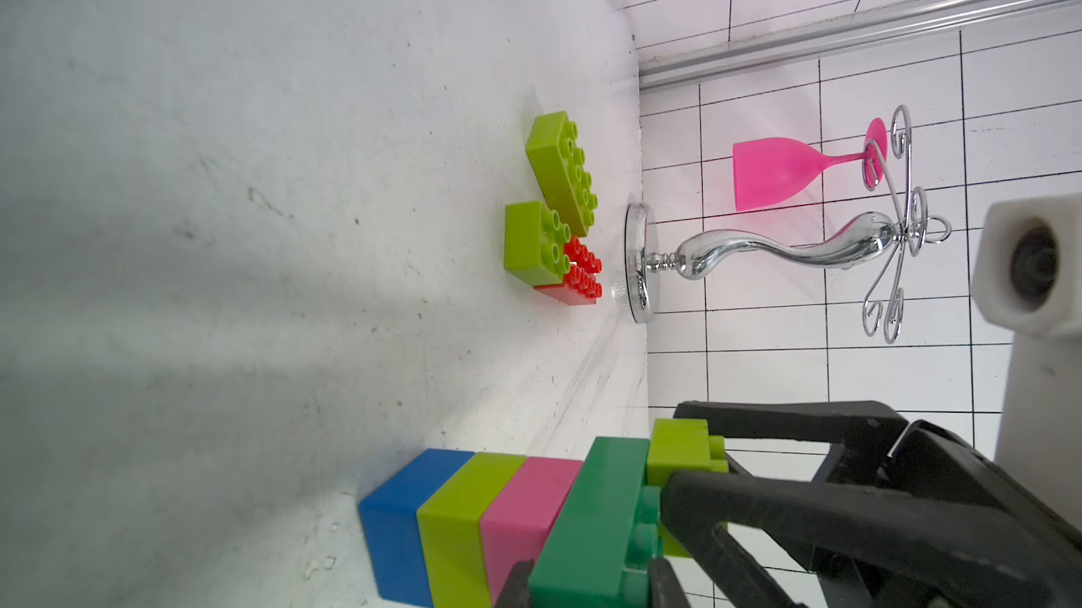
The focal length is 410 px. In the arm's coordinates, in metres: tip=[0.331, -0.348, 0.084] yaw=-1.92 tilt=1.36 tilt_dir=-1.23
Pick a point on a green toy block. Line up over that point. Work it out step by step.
Green toy block: at (450, 514)
Where the gripper would land: (431, 562)
Offset right in the picture ~ 0.000 m
Offset up in the picture ~ 0.011 m
Picture right, in the arm's axes = (cos(yaw), sin(yaw)) = (cos(-1.92), sin(-1.92)) = (-0.342, -0.940)
Picture up, in the arm's axes = (-sin(yaw), cos(yaw)) = (0.940, -0.342)
Move = offset right * picture right + offset up * picture up = 0.000 * (-0.342, -0.940) + 0.011 * (0.940, -0.342) = (0.010, -0.004) m
Target = tip + move = (0.331, -0.348) + (0.010, -0.004) = (0.341, -0.352) m
Length of the move = sqrt(0.010**2 + (-0.004)**2) = 0.011 m
Already lined up (within 0.02 m)? 0.011 < 0.02, so yes
